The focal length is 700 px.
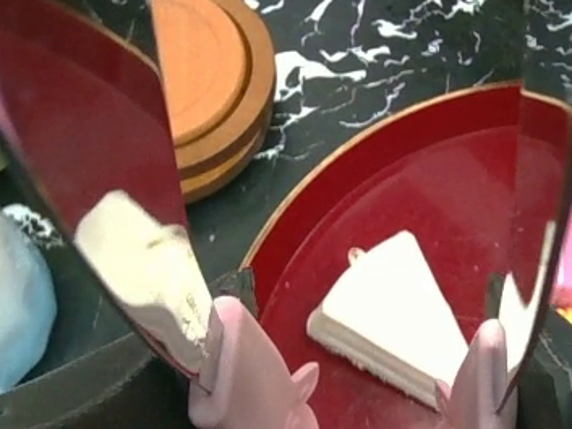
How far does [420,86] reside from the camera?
0.354m

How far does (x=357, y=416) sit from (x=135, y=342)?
0.200 metres

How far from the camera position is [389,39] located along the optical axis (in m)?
0.368

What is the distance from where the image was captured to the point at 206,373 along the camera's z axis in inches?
4.10

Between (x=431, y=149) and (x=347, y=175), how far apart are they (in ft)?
0.150

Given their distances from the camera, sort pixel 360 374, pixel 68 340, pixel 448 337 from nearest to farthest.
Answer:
pixel 448 337 < pixel 360 374 < pixel 68 340

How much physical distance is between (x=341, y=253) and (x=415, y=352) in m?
0.075

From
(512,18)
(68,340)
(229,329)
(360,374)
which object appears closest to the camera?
(229,329)

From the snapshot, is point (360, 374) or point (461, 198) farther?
point (461, 198)

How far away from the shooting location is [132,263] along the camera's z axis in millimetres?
81

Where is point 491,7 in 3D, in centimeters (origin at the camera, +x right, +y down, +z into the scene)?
(11.3, -11.4, 37.1)

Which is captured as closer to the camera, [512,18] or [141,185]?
[141,185]

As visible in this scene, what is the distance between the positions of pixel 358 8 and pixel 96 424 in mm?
335

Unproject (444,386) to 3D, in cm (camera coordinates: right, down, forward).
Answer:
(5.8, 6.2, 25.0)

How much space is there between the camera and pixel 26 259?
287mm

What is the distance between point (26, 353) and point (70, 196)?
24.1 centimetres

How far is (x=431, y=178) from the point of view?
32.7 cm

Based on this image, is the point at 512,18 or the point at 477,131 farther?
the point at 512,18

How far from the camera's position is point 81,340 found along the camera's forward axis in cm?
31.6

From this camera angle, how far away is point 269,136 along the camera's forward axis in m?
0.350

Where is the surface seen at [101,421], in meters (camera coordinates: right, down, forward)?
(-0.019, 0.022, 0.079)

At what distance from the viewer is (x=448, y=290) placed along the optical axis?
0.303 m

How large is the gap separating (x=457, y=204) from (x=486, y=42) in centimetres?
10.0
